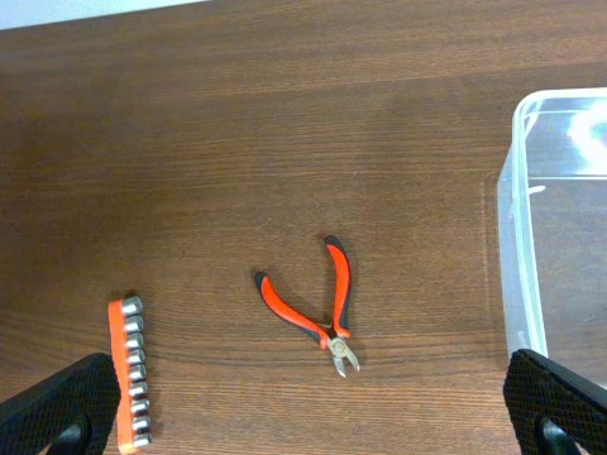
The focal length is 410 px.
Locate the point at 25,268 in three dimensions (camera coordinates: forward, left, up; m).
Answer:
(0.414, 0.277, -0.041)

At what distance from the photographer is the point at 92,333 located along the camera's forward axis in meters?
0.372

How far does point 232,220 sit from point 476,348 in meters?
0.233

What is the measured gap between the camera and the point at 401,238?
1.127 ft

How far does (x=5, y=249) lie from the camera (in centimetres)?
42.9

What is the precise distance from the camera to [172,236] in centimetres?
39.1

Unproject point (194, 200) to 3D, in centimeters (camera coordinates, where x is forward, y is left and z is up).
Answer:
(40.2, 10.6, 2.6)

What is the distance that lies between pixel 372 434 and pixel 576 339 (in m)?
0.162

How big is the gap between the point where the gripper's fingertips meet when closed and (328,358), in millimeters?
236

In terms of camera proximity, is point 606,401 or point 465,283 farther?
point 465,283

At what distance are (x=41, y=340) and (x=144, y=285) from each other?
109 millimetres

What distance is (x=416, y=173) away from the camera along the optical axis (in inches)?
14.27

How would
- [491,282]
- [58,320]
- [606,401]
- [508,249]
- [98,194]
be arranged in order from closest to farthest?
[606,401] → [508,249] → [491,282] → [58,320] → [98,194]

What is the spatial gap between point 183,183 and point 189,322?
13.9 centimetres

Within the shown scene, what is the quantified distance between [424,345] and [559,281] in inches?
4.48

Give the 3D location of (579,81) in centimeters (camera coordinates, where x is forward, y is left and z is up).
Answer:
(36.3, -25.1, 13.3)

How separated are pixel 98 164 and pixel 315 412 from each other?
33.8 cm

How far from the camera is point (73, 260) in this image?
40.5 centimetres

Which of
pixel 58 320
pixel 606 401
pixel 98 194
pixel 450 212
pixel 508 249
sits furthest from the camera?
pixel 98 194

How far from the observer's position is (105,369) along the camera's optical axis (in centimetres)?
9.2

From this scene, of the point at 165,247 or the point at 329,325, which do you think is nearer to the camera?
the point at 329,325

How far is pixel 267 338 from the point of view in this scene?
1.104ft

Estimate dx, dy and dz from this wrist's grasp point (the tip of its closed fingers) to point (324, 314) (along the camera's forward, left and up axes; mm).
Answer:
(239, -15, -36)

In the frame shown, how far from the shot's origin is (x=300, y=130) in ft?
1.333

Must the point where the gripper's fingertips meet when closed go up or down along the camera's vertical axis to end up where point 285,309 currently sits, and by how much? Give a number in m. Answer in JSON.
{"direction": "down", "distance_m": 0.031}

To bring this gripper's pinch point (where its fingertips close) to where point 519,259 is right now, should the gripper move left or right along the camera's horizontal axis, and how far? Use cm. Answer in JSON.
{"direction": "right", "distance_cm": 11.8}

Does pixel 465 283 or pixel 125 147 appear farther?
pixel 125 147
